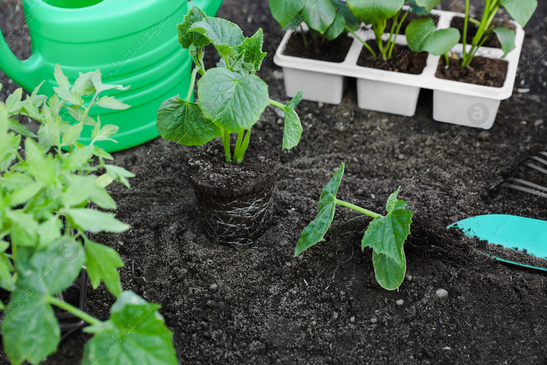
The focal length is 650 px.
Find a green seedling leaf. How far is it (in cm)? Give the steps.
Pixel: (321, 216)
Edge pixels: (295, 257), (343, 165)
Span in pixels = sqrt((343 - 295)**2 + (257 - 165)**2) = 104 px
True span ~ 6.0 cm
Depth = focal length * true span / span in pixels = 650 * 6.0 / 104 = 37.5 cm
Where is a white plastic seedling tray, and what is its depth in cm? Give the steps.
Pixel: (400, 82)
Edge pixels: (284, 74), (512, 89)
Span in pixels = sqrt((512 - 284)**2 + (89 - 74)**2) = 228 px
True span ~ 18.0 cm
Depth = focal length * true span / span in pixels = 650 * 18.0 / 228 = 51.3 cm
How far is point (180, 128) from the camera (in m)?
0.374
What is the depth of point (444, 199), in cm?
45.6
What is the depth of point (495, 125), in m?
0.512
